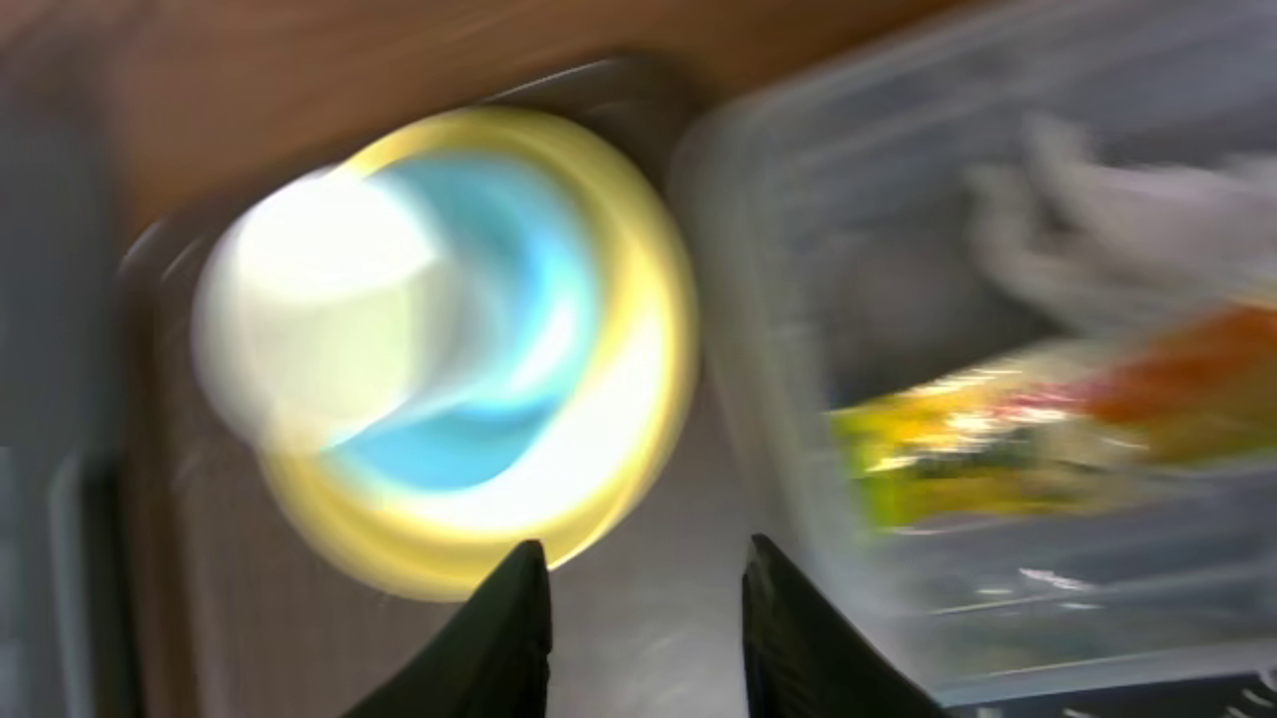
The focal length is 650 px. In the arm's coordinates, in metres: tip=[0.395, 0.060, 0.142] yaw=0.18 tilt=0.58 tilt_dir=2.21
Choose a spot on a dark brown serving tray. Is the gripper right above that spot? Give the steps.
Dark brown serving tray: at (272, 639)
Where the gripper would land: (747, 484)
Gap right in the picture ~ -0.212 m
Gap up in the picture ~ -0.078 m
Picture right, in the arm's axes = (cos(yaw), sin(yaw)) = (cos(0.18), sin(0.18)) = (0.984, 0.179)
Picture up, in the arm's axes = (-sin(yaw), cos(yaw)) = (-0.179, 0.984)
Move = gap right * picture right + gap up * picture up = -0.212 * (0.984, 0.179) + (-0.078) * (-0.179, 0.984) = (-0.195, -0.115) m
Goal = tip + move = (0.395, 0.060) + (-0.195, -0.115) = (0.200, -0.055) m
Length of the move = sqrt((-0.195)**2 + (-0.115)**2) = 0.226 m
Lined up (within 0.02 m)? 0.226 >= 0.02, so no
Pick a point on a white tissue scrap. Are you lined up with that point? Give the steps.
White tissue scrap: at (1168, 242)
Where the gripper would land: (747, 484)
Gap right in the picture ~ 0.120 m
Gap up in the picture ~ 0.074 m
Picture right, in the arm's axes = (cos(yaw), sin(yaw)) = (cos(0.18), sin(0.18)) = (0.984, 0.179)
Picture up, in the arm's axes = (-sin(yaw), cos(yaw)) = (-0.179, 0.984)
Move = gap right * picture right + gap up * picture up = 0.120 * (0.984, 0.179) + 0.074 * (-0.179, 0.984) = (0.105, 0.094) m
Goal = tip + move = (0.395, 0.060) + (0.105, 0.094) = (0.500, 0.154) m
Length of the move = sqrt(0.105**2 + 0.094**2) = 0.141 m
Lined up (within 0.02 m)? 0.141 >= 0.02, so no
